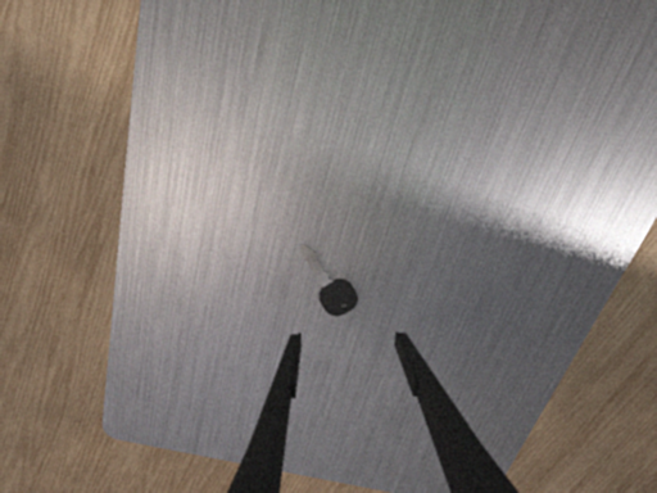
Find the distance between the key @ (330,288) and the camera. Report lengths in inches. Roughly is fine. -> 7
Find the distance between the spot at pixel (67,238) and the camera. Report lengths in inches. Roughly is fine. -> 7
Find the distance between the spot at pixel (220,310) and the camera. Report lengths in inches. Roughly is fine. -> 8
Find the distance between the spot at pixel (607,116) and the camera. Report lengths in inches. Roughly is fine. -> 6
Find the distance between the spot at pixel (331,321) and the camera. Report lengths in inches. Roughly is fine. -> 8
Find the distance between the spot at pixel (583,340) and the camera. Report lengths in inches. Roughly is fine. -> 8
